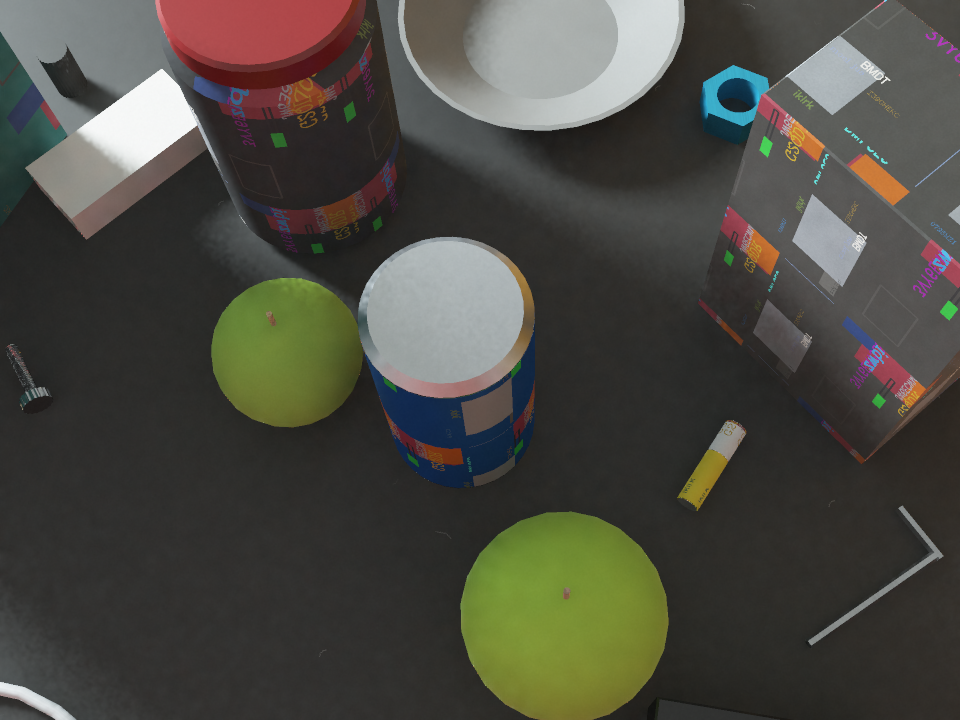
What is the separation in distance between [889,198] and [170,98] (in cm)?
36.8

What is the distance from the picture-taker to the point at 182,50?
0.449 m

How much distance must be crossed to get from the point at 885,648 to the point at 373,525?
0.745 feet

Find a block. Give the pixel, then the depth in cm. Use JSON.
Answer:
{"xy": [120, 154], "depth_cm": 58.1}

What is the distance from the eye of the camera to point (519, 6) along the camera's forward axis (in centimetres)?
62.7

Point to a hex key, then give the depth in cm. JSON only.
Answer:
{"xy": [887, 586], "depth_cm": 49.9}

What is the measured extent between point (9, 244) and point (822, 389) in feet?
1.319

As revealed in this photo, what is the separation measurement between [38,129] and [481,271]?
0.932 ft

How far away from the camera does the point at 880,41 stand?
1.343 ft

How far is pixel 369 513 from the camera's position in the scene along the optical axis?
0.525 m

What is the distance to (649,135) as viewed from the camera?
597 mm

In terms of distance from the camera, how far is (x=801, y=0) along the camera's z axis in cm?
62.6

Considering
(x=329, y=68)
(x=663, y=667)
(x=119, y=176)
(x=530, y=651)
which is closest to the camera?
(x=530, y=651)

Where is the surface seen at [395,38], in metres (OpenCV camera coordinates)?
(-0.046, -0.173, 0.627)

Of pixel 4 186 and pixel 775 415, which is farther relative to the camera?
pixel 4 186

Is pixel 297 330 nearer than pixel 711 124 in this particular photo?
Yes

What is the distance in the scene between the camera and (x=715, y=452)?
51.9 centimetres

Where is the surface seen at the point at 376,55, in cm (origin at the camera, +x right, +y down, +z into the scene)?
(-4.3, -12.6, 48.2)

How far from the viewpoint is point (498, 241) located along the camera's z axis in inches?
22.70
